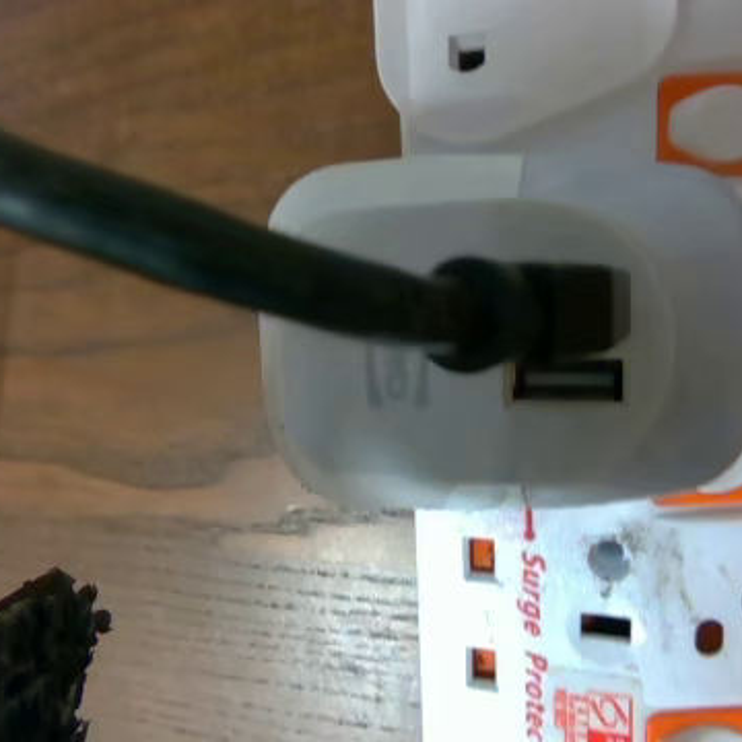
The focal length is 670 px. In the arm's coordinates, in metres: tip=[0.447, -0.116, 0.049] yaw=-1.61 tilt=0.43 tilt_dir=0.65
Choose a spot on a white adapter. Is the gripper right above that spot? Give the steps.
White adapter: at (402, 433)
Spot straight below the gripper: (443, 535)
Offset right in the image: about 0.002 m
Offset up in the image: about 0.026 m
Image right, in the arm's axes = (cos(yaw), sin(yaw)) = (cos(-1.61), sin(-1.61)) = (-0.039, -0.999)
Image up, in the arm's axes = (-sin(yaw), cos(yaw)) = (0.999, -0.039)
Move = offset right * image right + offset up * image up = 0.002 * (-0.039, -0.999) + 0.026 * (0.999, -0.039) = (0.026, -0.003) m
Target = tip + move = (0.447, -0.116) + (0.026, -0.003) = (0.473, -0.119) m
Distance to move = sqrt(0.026^2 + (-0.003)^2) = 0.026 m
Lined up (within 0.02 m)? 0.026 >= 0.02, so no
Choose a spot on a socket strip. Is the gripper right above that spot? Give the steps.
Socket strip: at (590, 646)
Spot straight below the gripper: (443, 535)
Offset right in the image: about 0.028 m
Offset up in the image: about -0.018 m
Image right, in the arm's axes = (cos(yaw), sin(yaw)) = (cos(-1.61), sin(-1.61)) = (-0.039, -0.999)
Image up, in the arm's axes = (-sin(yaw), cos(yaw)) = (0.999, -0.039)
Move = offset right * image right + offset up * image up = 0.028 * (-0.039, -0.999) + (-0.018) * (0.999, -0.039) = (-0.019, -0.027) m
Target = tip + move = (0.447, -0.116) + (-0.019, -0.027) = (0.428, -0.143) m
Distance to move = sqrt((-0.019)^2 + (-0.027)^2) = 0.033 m
Lined up (within 0.02 m)? 0.033 >= 0.02, so no
